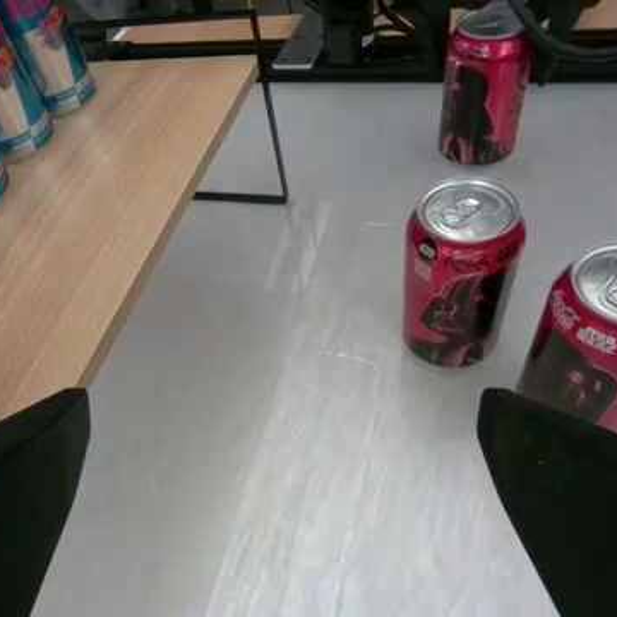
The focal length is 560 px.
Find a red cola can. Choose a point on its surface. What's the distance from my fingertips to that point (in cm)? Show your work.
Where the fingertips would meet: at (279, 410), depth: about 11.0 cm
Red cola can: at (487, 67), depth: about 43.1 cm
Forward = object depth - fingertip depth = 43.1 - 11.0 = 32.1 cm
Right of the fingertips: about 19.3 cm
Down from the fingertips: about -21.2 cm
Straight-line distance = sqrt(forward^2 + right^2 + down^2) = sqrt(32.1^2 + 19.3^2 + (-21.2)^2) = 43.0 cm
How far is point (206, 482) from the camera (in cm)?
37.4
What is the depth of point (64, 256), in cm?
31.9
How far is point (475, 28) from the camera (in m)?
0.431
